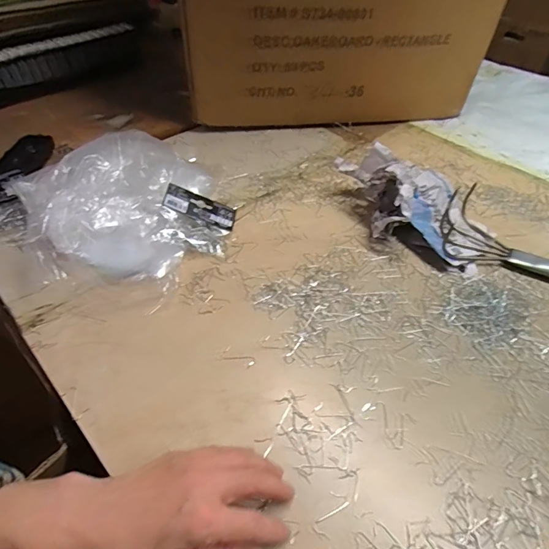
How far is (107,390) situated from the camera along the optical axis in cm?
39.0

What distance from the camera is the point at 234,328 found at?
0.445m

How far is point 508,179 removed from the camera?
2.139ft

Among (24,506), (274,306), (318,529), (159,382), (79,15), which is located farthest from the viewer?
(79,15)

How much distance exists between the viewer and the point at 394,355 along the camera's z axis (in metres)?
0.423

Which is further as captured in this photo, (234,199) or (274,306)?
(234,199)

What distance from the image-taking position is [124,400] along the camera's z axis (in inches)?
15.14

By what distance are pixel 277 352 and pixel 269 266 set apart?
125 millimetres

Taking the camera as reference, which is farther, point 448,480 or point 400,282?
point 400,282

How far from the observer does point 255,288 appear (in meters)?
0.484

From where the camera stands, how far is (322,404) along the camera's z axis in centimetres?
38.3

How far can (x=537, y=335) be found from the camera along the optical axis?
17.34 inches

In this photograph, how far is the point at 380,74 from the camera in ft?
2.285

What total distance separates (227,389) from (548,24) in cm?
190.5

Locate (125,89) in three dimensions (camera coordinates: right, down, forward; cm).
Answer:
(-31.5, -39.3, 85.6)

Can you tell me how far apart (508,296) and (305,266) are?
0.235 metres

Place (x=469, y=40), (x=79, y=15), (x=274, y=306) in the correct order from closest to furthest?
(x=274, y=306) < (x=469, y=40) < (x=79, y=15)

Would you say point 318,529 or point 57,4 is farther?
point 57,4

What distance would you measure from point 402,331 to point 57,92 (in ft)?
2.520

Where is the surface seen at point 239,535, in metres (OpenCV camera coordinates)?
(-0.023, 0.173, 0.268)

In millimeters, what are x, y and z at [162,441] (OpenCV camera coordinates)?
(-98, 147, 356)

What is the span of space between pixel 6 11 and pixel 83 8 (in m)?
0.147

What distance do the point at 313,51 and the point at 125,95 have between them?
1.423 ft
